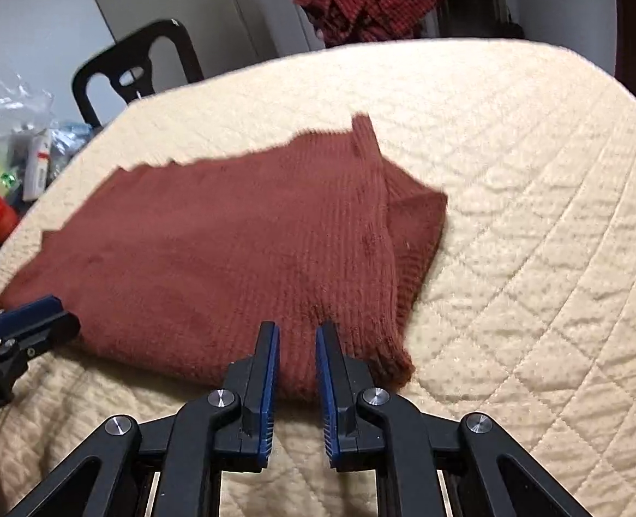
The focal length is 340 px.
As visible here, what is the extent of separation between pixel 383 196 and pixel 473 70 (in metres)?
0.276

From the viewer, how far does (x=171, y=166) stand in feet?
0.998

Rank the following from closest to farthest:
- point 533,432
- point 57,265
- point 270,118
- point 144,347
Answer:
point 533,432, point 144,347, point 57,265, point 270,118

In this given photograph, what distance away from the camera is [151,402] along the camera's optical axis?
0.154 metres

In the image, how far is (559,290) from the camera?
0.139 metres

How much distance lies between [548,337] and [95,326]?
0.247 metres

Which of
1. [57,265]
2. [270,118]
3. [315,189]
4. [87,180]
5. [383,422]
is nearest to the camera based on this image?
[383,422]

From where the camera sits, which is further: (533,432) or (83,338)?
(83,338)

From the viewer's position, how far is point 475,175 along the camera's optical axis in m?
0.208

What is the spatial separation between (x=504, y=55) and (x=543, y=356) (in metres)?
0.416

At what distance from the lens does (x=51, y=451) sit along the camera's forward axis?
13.7cm

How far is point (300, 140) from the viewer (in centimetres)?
26.2

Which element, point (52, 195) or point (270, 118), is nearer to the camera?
point (270, 118)

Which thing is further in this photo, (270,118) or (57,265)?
(270,118)

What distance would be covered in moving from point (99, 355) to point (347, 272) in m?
0.156

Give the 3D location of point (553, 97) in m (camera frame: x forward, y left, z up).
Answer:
(0.252, -0.247, 0.161)

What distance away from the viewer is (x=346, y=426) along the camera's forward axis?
0.243 feet

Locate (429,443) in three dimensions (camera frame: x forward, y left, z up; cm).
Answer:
(6.4, -2.5, -4.1)

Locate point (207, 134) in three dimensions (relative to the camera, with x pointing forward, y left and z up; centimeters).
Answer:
(36.8, 13.2, 14.9)

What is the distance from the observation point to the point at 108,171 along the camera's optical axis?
1.299ft

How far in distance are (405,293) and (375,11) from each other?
39.71 inches

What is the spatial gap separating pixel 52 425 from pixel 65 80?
1210 millimetres

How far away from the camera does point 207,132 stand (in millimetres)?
370
